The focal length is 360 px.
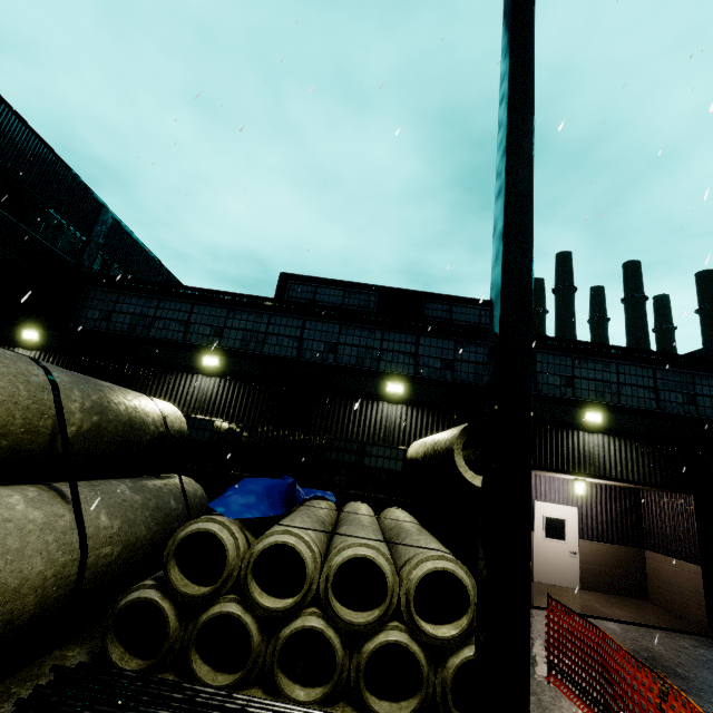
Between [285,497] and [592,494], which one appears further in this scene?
[592,494]

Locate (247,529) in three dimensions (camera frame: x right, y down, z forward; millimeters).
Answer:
(-1675, 2671, 5496)

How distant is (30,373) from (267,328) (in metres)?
7.33

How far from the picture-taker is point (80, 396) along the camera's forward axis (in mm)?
5773

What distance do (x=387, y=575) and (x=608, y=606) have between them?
31.6 ft

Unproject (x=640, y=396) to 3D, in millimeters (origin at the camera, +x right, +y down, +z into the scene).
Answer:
(9127, 1273, 11477)

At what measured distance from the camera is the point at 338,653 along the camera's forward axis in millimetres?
4504

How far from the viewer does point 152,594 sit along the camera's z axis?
15.4 ft

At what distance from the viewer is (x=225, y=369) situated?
1149 cm

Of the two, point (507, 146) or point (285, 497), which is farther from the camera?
point (285, 497)

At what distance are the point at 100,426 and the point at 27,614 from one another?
112 inches

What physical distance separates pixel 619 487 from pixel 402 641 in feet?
38.4

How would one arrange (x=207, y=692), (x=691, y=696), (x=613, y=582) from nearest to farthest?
(x=207, y=692), (x=691, y=696), (x=613, y=582)

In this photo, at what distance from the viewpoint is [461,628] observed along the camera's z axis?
181 inches

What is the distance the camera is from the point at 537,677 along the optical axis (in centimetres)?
586

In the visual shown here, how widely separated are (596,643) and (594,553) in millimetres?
8639

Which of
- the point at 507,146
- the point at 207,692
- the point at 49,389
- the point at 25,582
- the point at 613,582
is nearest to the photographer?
the point at 507,146

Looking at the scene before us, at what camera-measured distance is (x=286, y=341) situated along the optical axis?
1192 cm

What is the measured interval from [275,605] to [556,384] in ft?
34.4

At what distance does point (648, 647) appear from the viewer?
7.84 m

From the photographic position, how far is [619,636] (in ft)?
27.0

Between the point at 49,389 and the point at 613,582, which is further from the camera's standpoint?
the point at 613,582

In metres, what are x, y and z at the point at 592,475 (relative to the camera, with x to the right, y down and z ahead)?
(6.72, 3.38, 10.16)
